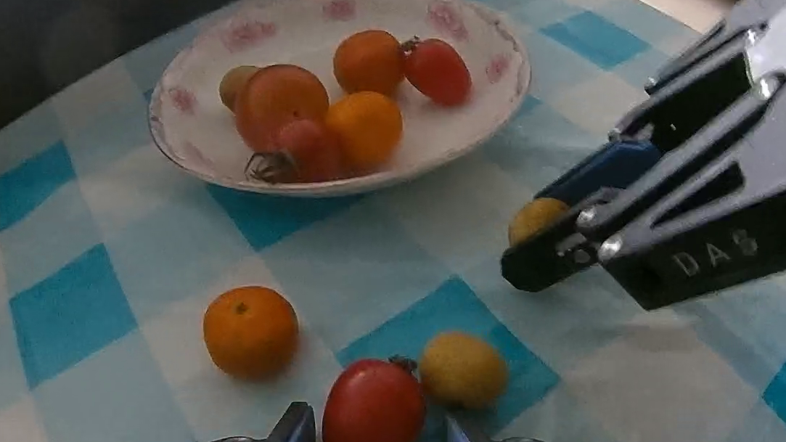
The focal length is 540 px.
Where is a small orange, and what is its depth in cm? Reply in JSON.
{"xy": [250, 332], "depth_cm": 16.4}
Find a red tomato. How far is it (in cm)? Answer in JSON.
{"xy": [372, 415], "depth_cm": 13.4}
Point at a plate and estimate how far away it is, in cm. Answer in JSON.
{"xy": [475, 20], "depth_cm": 25.4}
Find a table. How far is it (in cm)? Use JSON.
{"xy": [708, 382], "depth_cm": 16.3}
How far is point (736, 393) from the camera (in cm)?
15.9
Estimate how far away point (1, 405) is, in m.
0.17
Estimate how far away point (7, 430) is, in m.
0.17
